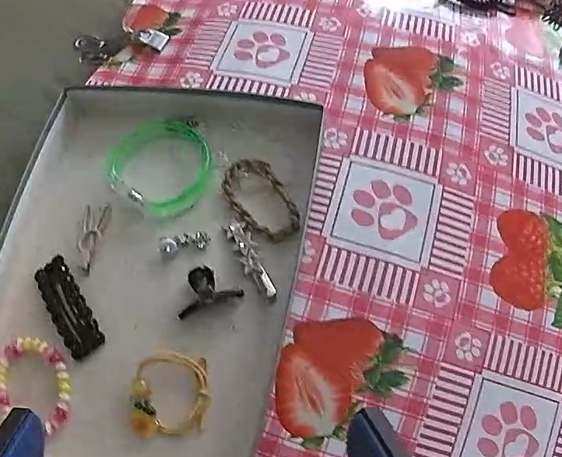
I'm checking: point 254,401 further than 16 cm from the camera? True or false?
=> True
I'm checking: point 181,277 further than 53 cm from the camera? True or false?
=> False
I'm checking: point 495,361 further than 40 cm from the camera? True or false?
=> False
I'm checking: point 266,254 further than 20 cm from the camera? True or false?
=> True
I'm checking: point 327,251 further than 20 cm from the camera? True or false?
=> True
